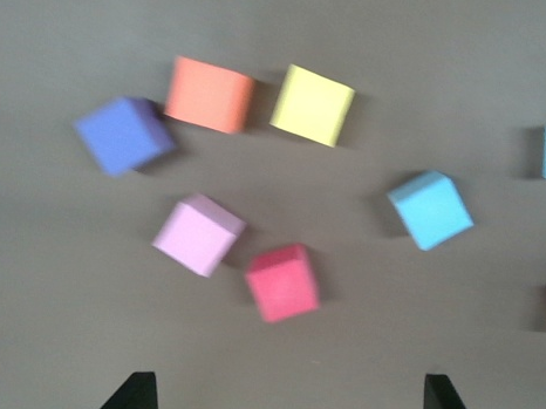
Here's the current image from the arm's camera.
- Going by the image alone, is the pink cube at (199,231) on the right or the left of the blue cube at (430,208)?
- Left
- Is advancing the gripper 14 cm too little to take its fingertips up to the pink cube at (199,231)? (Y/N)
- Y
